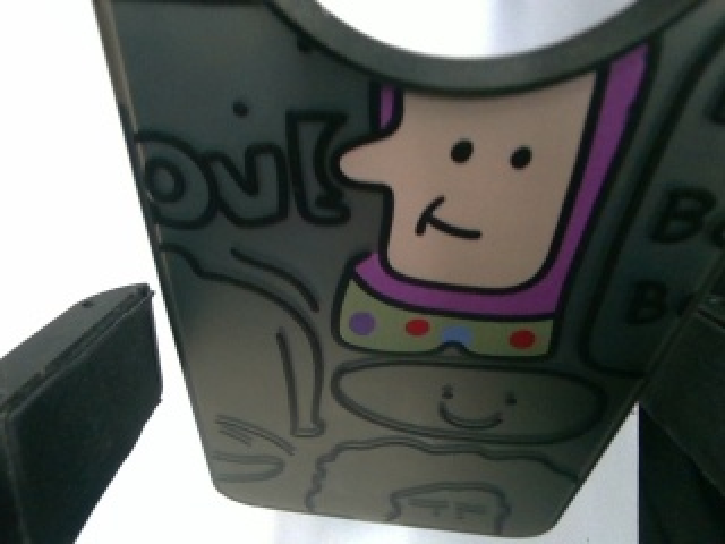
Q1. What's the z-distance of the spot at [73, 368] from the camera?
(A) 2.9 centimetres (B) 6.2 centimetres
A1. (B) 6.2 centimetres

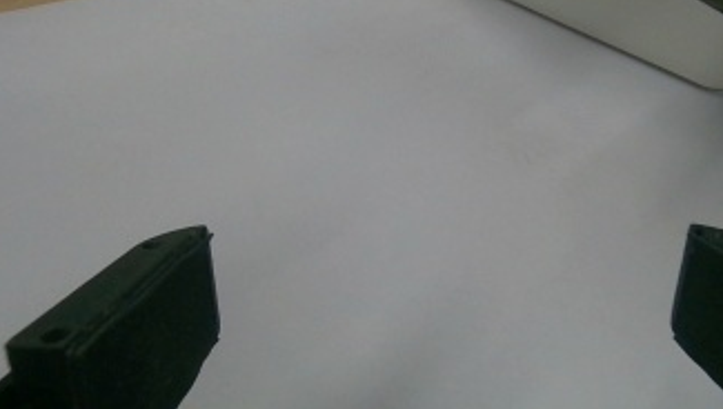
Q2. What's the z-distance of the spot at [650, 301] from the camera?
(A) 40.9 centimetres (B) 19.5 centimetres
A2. (B) 19.5 centimetres

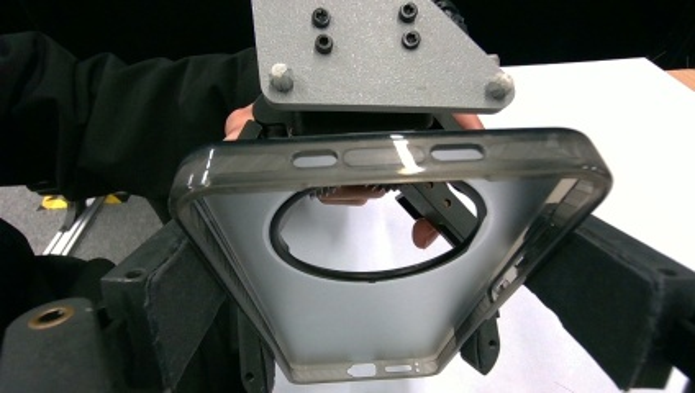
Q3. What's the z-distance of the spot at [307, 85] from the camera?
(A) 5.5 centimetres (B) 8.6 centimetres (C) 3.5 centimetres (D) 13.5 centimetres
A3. (B) 8.6 centimetres

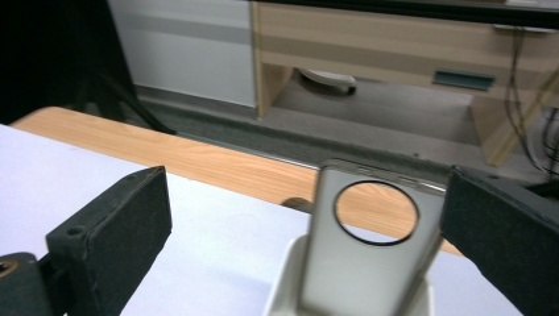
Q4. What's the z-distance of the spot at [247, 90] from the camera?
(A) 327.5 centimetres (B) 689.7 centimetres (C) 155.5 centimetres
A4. (C) 155.5 centimetres

